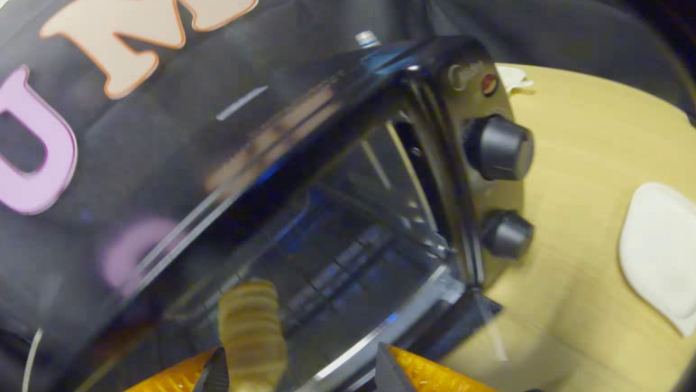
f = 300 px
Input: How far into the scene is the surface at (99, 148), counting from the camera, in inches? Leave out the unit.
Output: 15.8
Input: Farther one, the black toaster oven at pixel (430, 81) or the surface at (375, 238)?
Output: surface at (375, 238)
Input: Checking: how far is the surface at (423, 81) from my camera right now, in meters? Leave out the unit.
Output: 0.092
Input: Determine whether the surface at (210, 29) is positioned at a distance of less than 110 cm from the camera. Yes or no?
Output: Yes
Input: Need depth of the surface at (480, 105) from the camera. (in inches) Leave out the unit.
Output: 4.3
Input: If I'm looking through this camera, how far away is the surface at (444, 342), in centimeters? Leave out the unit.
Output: 16.1
